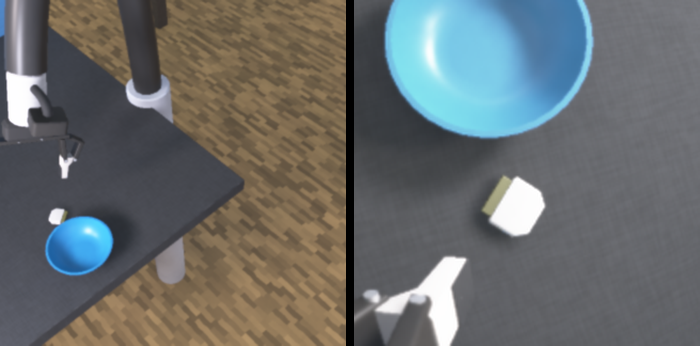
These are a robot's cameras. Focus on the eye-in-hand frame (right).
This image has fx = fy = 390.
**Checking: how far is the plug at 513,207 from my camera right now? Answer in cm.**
approximately 20.7 centimetres

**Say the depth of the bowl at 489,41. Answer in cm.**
approximately 21.1 centimetres

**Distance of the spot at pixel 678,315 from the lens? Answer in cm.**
approximately 23.1 centimetres

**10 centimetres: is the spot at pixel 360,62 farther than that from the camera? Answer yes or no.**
yes

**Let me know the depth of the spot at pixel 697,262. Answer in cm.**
approximately 23.5 centimetres

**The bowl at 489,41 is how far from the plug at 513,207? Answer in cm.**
approximately 9.2 centimetres

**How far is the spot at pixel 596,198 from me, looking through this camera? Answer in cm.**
approximately 22.3 centimetres

